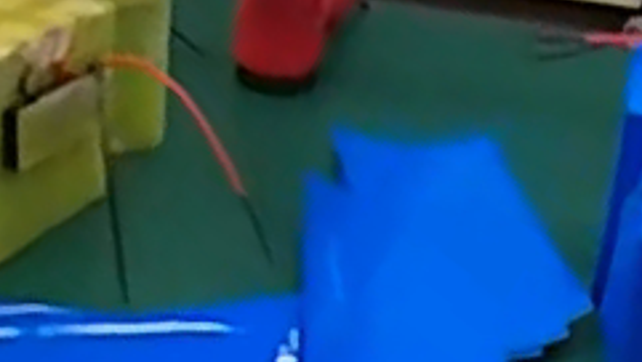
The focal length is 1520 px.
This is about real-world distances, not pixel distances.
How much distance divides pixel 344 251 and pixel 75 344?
0.24m

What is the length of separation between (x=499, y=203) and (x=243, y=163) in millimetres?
222

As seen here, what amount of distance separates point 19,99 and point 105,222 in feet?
0.34

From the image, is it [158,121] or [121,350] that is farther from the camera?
[158,121]

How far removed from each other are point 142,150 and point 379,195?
171 millimetres

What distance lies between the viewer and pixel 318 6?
1.29 meters

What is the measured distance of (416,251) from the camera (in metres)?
1.06

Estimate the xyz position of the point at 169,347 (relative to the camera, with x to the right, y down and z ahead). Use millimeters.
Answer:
(-80, 88, 812)

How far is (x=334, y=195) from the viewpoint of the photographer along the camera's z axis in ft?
3.44

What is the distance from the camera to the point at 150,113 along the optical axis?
107.7 cm

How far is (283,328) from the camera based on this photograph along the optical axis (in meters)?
0.88

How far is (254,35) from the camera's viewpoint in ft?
4.10

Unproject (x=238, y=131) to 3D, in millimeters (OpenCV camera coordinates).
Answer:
(-69, -41, 1278)

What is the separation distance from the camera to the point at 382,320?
988mm

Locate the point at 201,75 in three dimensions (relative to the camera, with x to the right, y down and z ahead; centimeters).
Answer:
(-10.4, -9.2, 132.8)

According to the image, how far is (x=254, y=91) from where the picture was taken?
1285 mm

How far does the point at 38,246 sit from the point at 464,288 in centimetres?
29.5

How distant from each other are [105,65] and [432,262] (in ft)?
0.87

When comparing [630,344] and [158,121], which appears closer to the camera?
[630,344]

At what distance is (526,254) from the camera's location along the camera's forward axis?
3.803 feet
